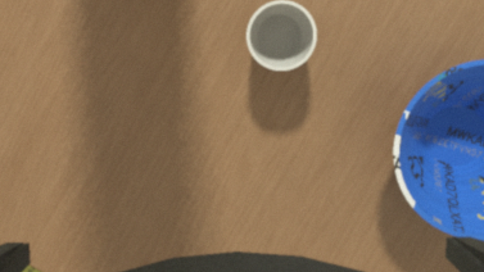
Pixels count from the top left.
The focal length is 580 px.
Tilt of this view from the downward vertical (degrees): 9°
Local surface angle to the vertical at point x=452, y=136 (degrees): 90°
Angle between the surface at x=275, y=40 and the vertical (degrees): 90°
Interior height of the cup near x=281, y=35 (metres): 0.048 m
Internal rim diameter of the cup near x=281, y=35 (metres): 0.042 m
